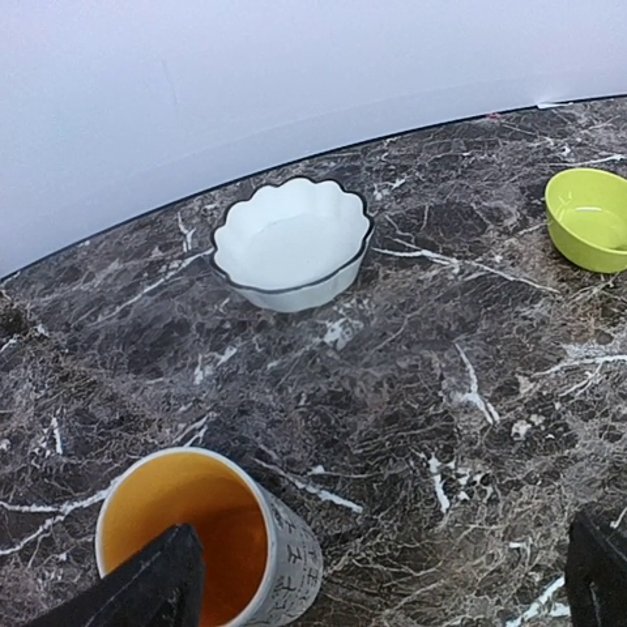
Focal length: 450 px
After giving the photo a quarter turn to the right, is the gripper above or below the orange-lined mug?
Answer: Below.
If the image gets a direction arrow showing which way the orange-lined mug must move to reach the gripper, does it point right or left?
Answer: Right.
